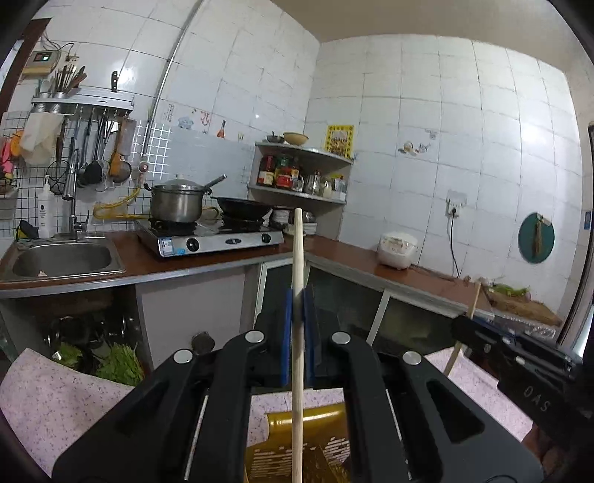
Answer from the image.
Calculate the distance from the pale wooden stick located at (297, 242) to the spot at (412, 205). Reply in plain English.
I'd say 1.56 m.
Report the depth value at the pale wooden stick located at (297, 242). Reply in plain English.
Its depth is about 0.14 m.
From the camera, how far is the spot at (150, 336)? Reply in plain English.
That's 0.68 m.
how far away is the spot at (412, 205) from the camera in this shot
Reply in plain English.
Somewhere near 1.45 m.
